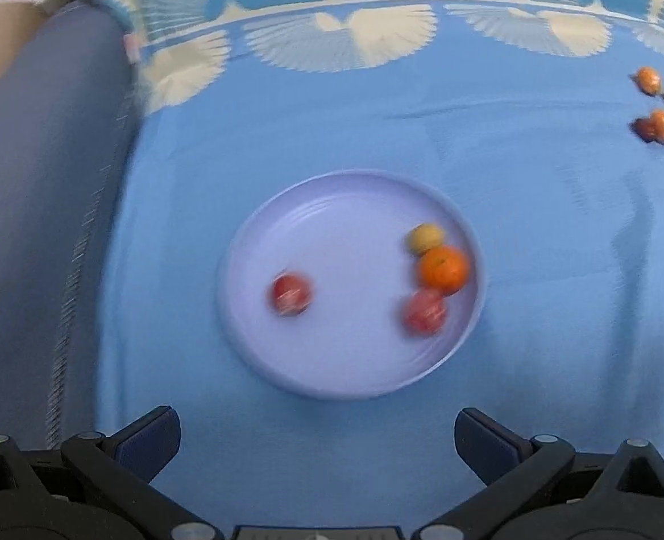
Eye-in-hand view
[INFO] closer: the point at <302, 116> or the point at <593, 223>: point at <593, 223>
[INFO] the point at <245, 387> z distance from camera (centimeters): 30.2
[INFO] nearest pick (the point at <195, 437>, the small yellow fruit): point at <195, 437>
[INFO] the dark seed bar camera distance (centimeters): Dark seed bar not found.
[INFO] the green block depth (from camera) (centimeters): Not in frame.
